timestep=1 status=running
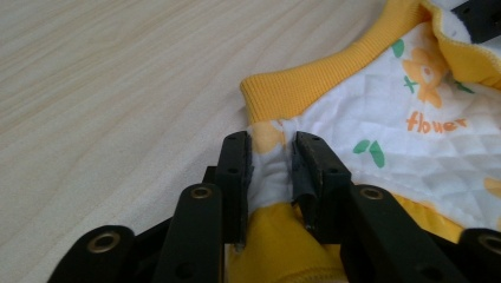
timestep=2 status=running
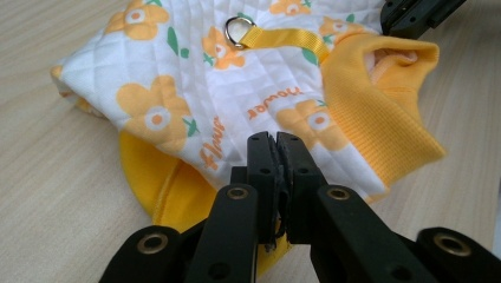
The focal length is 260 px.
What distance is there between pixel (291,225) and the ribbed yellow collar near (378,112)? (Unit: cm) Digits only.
5.8

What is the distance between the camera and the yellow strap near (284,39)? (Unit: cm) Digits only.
14.4

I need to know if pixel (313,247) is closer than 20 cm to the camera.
Yes.

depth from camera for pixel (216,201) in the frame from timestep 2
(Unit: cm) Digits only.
6.7

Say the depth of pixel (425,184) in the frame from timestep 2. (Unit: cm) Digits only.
14.7

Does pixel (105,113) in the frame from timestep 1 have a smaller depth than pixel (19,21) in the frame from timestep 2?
Yes.

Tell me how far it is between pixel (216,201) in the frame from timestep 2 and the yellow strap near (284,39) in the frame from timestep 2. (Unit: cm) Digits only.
11.0

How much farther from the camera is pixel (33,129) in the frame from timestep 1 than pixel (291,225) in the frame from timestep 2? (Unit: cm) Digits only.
4.1

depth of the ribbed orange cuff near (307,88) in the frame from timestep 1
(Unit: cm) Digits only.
10.3

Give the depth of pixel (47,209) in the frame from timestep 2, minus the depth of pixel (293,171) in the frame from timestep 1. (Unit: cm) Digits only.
2.8

